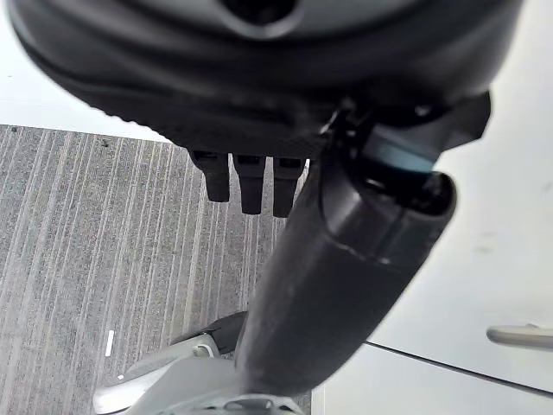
> Please tell me the depth of point x=288, y=270 as seen from the camera.
Approx. 6.7 centimeters.
> Q: distance between point x=541, y=316 and point x=95, y=224?
Approx. 74.0 centimeters.
> How far is point x=95, y=224 from me, looking through this camera?
Approx. 60.3 centimeters.
> Point x=541, y=316 or point x=26, y=20: which one is farther away from the camera?
Point x=541, y=316.
